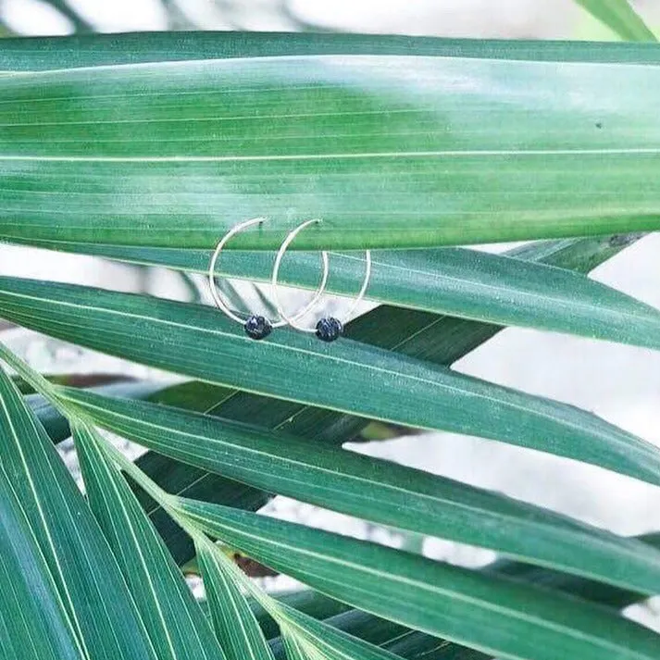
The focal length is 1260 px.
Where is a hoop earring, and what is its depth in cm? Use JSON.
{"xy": [254, 319], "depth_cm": 36.8}
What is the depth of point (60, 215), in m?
0.321
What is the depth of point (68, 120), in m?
0.312
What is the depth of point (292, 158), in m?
0.309
